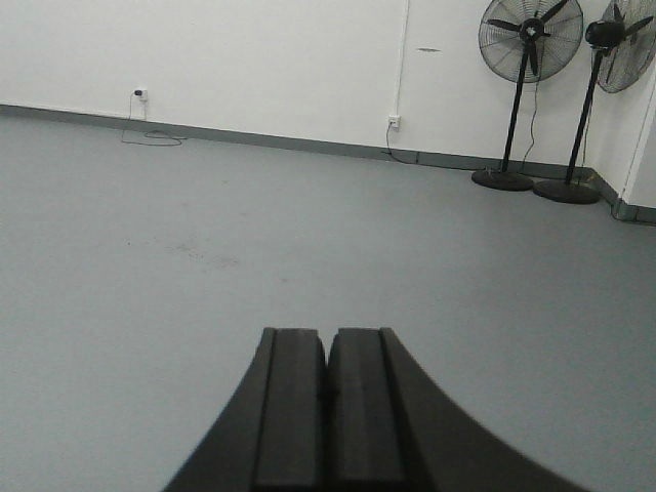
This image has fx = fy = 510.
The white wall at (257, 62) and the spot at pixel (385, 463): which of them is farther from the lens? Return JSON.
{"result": "white wall at (257, 62)"}
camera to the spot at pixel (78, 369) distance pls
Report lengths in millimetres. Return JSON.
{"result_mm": 1469}
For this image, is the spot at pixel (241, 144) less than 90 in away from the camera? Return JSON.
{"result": false}
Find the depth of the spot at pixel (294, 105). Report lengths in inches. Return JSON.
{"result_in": 153.4}
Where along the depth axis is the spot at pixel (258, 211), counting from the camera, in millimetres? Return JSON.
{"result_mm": 2708}
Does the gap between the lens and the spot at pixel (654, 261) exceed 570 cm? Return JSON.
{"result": false}
